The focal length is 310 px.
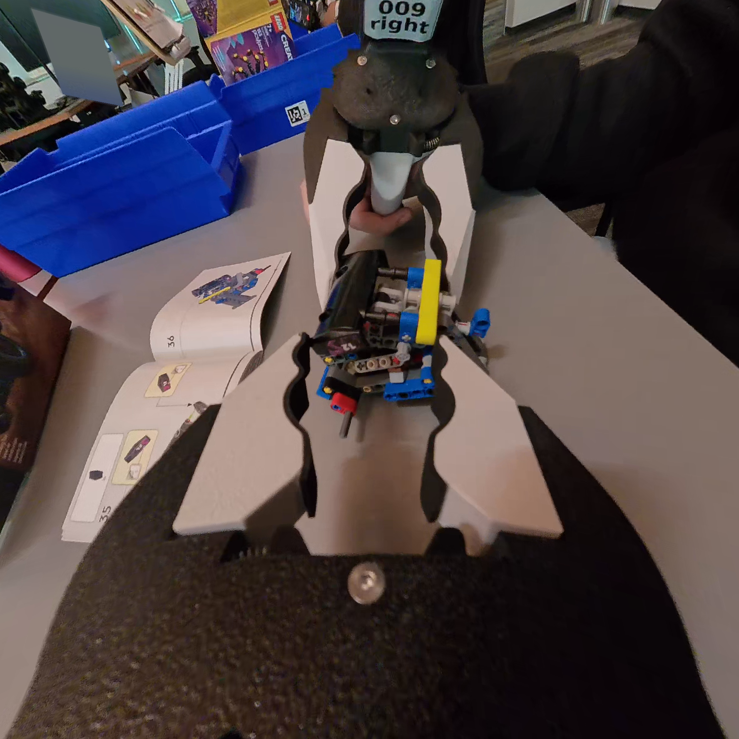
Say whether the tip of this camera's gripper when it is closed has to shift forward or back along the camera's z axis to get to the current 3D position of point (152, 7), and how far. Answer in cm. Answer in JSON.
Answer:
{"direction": "forward", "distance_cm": 71.0}

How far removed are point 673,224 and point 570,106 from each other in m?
0.12

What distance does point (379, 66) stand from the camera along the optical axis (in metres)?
0.18

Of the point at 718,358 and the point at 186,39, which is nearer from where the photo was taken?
the point at 718,358

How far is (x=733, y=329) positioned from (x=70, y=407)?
461 millimetres

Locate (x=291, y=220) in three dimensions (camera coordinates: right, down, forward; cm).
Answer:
(-9.0, -17.1, 35.7)

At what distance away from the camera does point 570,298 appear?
7.91 inches

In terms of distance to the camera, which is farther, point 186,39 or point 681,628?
point 186,39

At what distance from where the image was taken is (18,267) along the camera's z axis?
447 mm

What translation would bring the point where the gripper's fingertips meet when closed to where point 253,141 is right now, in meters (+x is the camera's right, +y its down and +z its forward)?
(-0.225, -0.428, 0.449)

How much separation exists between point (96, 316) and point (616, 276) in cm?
48.3

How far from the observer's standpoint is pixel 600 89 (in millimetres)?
228

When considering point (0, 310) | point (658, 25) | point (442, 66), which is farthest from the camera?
point (0, 310)

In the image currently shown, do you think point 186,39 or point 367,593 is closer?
point 367,593

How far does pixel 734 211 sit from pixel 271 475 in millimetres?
271

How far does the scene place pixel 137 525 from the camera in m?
0.06

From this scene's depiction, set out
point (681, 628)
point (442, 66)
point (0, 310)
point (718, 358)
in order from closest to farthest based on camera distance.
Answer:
point (681, 628) → point (718, 358) → point (442, 66) → point (0, 310)

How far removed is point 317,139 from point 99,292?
0.36 m

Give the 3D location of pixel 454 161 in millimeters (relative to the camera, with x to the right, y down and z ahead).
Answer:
(50, -122, 182)

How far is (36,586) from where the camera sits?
18.0 centimetres

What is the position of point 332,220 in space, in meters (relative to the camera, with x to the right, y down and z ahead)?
(-0.021, -0.085, 0.177)

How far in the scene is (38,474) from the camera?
0.756 feet

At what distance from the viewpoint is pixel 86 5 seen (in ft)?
13.32

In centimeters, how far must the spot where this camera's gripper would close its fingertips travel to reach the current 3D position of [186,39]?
135.3

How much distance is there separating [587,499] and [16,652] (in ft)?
0.91

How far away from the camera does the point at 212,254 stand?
360mm

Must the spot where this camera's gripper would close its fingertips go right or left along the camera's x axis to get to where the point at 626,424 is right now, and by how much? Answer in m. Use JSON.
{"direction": "right", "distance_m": 0.126}
